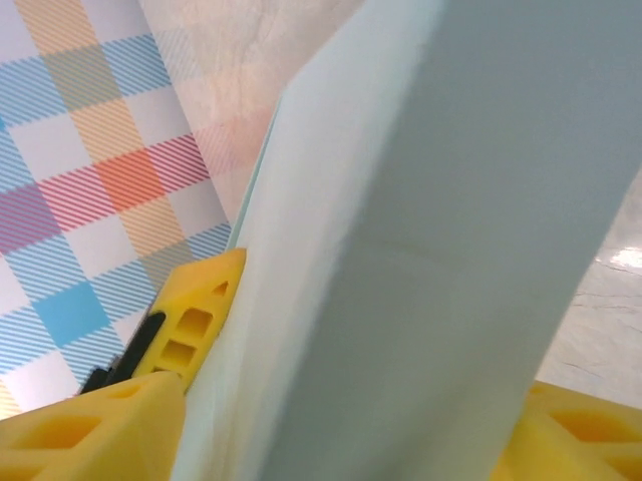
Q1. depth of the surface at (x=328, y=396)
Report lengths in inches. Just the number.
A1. 2.6

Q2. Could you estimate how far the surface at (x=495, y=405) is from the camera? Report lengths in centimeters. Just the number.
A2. 6.6

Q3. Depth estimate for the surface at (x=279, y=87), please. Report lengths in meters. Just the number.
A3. 0.319

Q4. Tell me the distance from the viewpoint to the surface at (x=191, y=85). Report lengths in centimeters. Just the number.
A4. 54.1

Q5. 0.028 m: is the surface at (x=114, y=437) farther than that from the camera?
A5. Yes.

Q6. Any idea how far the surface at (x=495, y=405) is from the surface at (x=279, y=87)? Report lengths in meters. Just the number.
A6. 0.301

